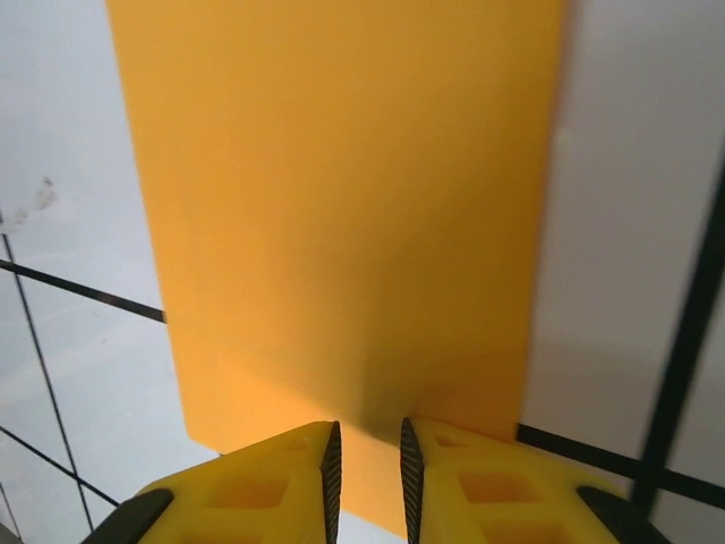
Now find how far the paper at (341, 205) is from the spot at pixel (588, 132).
Estimated: 4.2 cm.

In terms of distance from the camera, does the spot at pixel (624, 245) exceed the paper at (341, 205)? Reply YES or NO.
NO

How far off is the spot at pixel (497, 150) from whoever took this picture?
6.7 cm, roughly.

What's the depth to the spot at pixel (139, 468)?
The spot at pixel (139, 468) sits about 16.3 cm away.

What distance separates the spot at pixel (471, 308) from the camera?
Around 7.7 cm.

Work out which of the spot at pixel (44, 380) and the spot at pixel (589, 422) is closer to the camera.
The spot at pixel (589, 422) is closest.

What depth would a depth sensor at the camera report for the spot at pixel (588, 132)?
6.1 cm, roughly.

